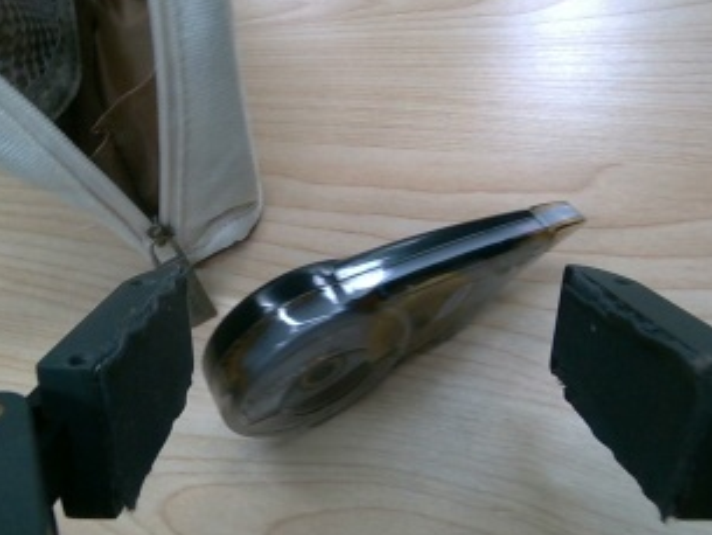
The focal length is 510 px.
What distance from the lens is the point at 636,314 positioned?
0.254ft

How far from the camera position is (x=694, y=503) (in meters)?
0.07

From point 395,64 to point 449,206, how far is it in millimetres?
78

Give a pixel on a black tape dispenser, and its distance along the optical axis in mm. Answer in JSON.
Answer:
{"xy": [363, 323], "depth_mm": 109}

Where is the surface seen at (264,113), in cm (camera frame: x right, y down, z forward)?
(-3.8, -6.3, 20.6)

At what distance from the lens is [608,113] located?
17.9cm

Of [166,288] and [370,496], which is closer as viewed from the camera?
[166,288]

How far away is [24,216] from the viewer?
19.5 centimetres

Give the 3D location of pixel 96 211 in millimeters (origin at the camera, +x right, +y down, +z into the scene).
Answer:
(-70, -15, 134)

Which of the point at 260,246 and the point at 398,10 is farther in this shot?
the point at 398,10

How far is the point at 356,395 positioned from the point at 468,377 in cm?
3.0

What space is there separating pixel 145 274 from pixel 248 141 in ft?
0.21

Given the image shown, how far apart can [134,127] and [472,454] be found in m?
0.12

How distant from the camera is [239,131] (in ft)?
0.45

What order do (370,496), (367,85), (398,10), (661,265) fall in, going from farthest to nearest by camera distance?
1. (398,10)
2. (367,85)
3. (661,265)
4. (370,496)

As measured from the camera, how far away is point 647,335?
0.239 feet

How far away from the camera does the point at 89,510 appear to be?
68 millimetres

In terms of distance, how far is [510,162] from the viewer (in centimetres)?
17.4
